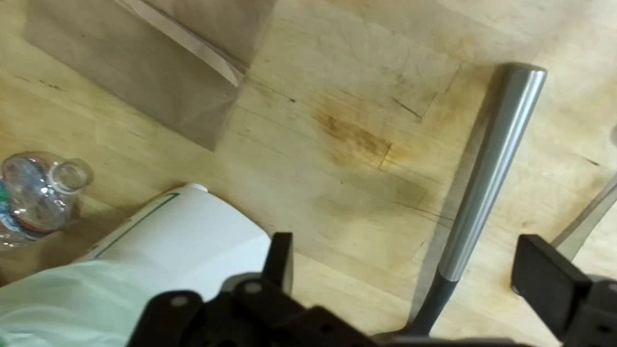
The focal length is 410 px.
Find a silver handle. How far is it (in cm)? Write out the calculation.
Position in the image: (484, 185)
Endpoints: (452, 281), (529, 65)
Size in pixels = sqrt((529 - 452)^2 + (281 - 65)^2) = 229 px
Physical size ≈ 16.0 cm
Distance = focal length * physical size / size in pixels = 410 * 16.0 / 229 = 28.6 cm
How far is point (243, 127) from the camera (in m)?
0.322
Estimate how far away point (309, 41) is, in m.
0.273
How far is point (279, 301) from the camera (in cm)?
10.9
